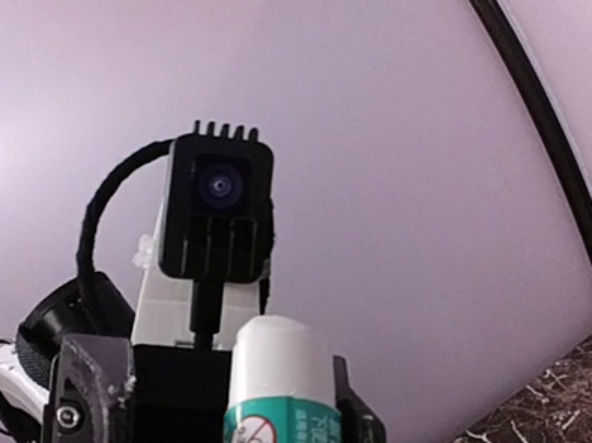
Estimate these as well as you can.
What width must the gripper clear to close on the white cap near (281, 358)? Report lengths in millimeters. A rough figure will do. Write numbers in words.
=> Twenty millimetres
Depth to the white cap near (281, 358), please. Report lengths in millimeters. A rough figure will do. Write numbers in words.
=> Ninety-nine millimetres
